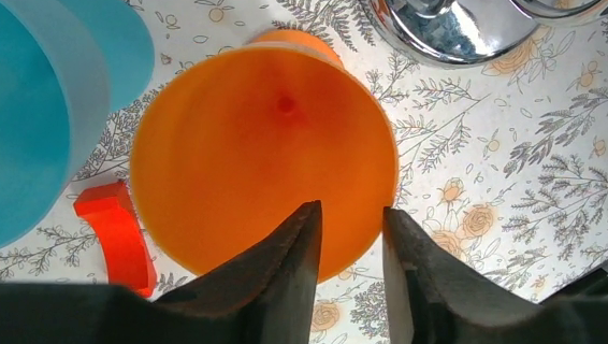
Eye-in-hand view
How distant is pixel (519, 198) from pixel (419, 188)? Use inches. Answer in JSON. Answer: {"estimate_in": 3.5}
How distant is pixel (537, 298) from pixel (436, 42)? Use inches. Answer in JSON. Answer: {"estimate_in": 10.3}
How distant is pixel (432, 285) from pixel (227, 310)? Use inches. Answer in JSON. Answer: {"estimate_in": 1.4}
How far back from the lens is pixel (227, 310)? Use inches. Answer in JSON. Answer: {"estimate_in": 2.8}
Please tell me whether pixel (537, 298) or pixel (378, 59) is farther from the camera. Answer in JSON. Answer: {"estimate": "pixel (537, 298)"}
